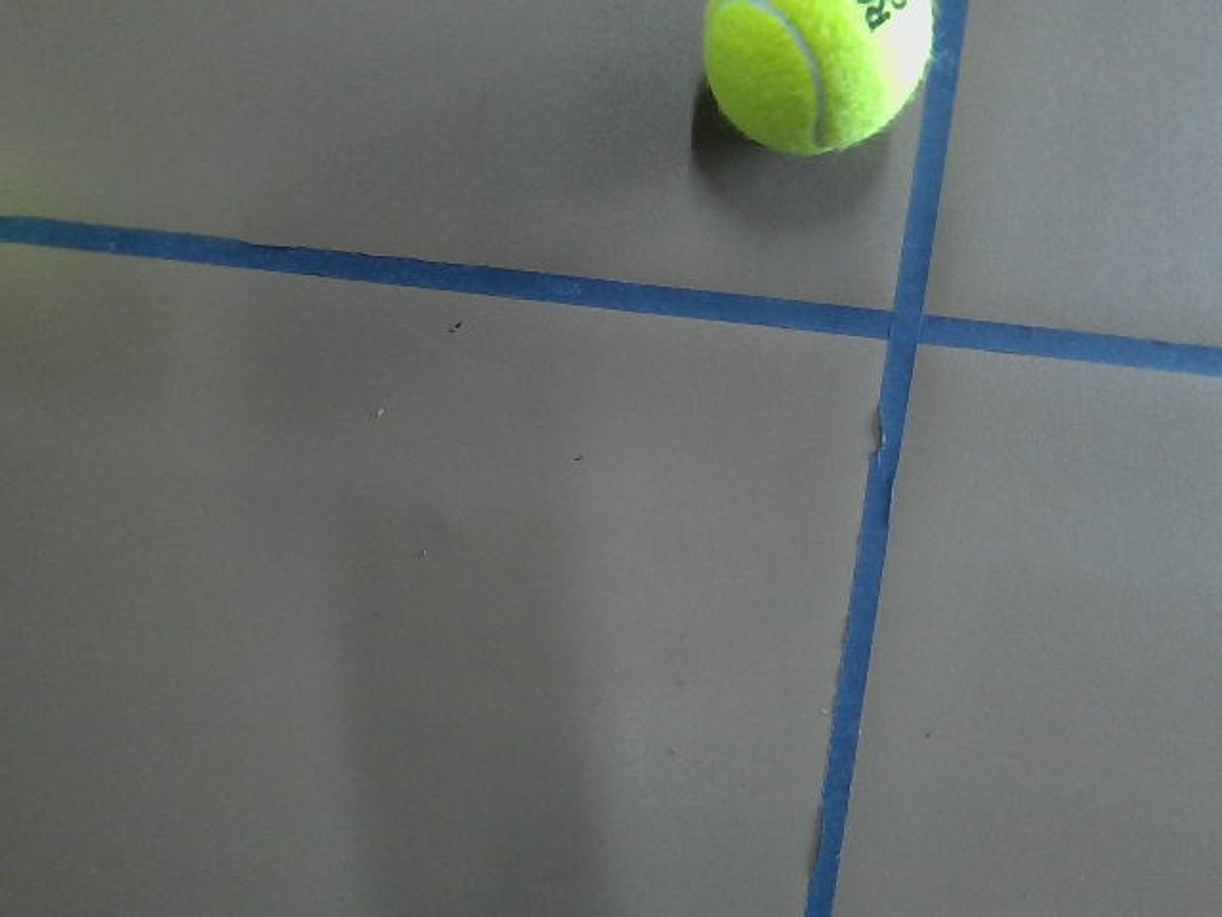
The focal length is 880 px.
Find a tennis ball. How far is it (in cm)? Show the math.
Location: (808, 75)
Edges: (707, 77), (921, 77)
Apparent span = 921 - 707 = 214 px
Real span ≈ 6.3 cm
Distance from the camera = focal length · real span / apparent span = 880 · 6.3 / 214 = 25.9 cm
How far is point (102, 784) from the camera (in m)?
0.34
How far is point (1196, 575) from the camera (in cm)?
31.7
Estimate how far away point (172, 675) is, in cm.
33.9
